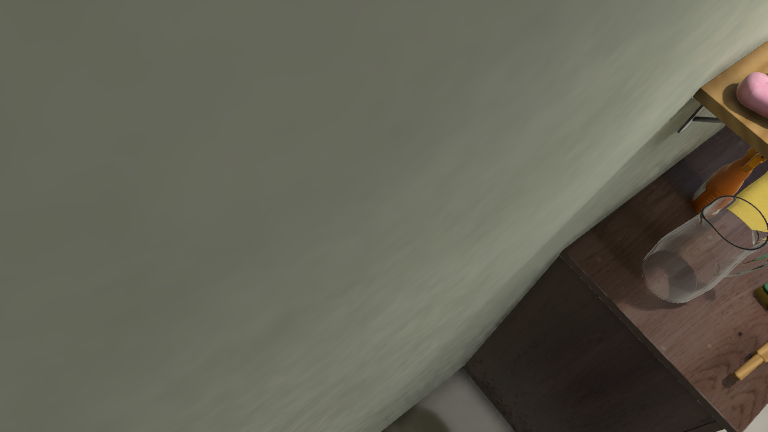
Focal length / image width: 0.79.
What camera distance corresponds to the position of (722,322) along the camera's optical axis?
3.678 ft

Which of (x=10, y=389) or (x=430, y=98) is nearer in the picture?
(x=10, y=389)

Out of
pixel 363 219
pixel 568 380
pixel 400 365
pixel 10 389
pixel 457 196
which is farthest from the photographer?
pixel 568 380

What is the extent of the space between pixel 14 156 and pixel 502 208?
459mm

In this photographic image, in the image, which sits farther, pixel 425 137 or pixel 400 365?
pixel 400 365

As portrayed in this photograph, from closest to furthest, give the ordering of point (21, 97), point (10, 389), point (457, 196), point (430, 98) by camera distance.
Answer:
point (21, 97)
point (10, 389)
point (430, 98)
point (457, 196)

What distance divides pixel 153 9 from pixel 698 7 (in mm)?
459

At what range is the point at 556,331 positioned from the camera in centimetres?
133.1

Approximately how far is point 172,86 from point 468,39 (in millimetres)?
143

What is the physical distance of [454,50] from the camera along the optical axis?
10.60 inches

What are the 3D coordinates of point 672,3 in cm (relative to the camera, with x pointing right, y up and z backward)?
(20.1, 14.8, -42.5)

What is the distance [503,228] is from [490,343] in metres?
1.036

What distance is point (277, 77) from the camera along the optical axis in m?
0.203

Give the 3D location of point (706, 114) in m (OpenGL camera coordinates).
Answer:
(0.540, 0.170, -1.020)

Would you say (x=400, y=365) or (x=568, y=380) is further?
(x=568, y=380)

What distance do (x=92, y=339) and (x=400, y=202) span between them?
0.615 feet

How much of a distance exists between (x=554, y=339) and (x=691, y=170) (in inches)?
18.33

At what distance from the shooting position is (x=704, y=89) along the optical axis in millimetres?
767

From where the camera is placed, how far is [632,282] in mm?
1138

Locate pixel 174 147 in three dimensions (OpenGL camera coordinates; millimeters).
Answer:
(-67, 22, -196)

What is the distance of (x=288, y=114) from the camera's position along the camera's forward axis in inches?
8.80

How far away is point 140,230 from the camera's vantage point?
0.219m

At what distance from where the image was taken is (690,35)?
1.735 feet
